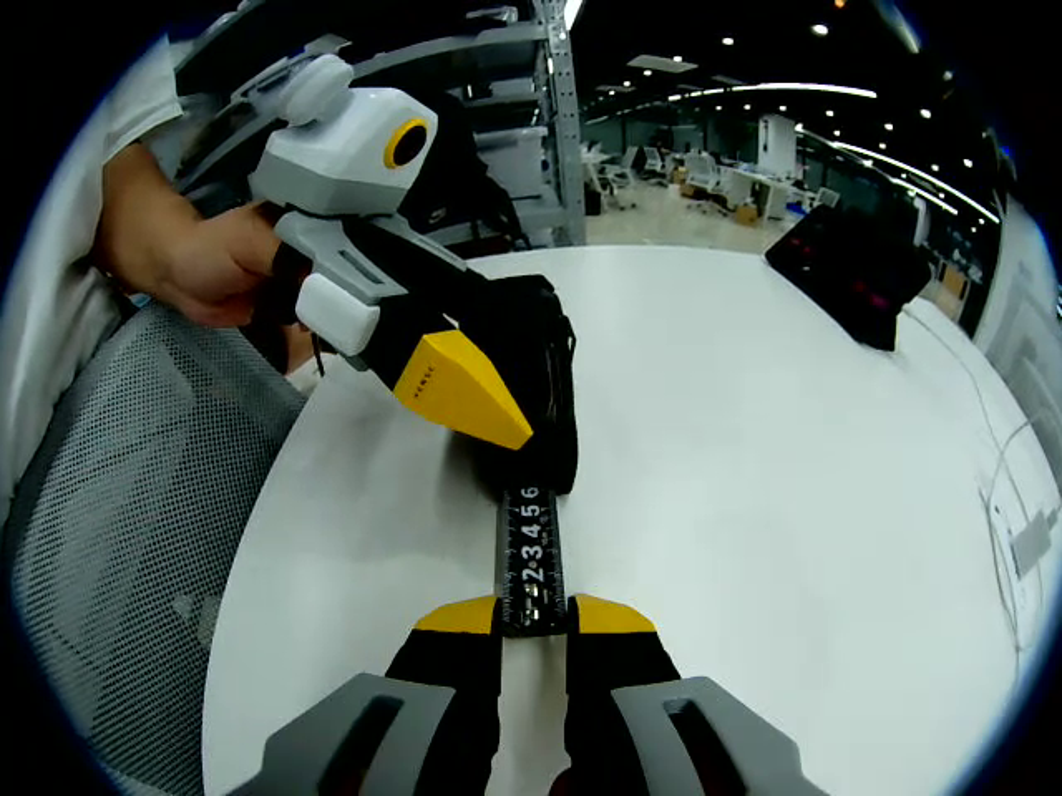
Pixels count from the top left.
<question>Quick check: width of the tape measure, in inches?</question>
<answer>0.9in</answer>
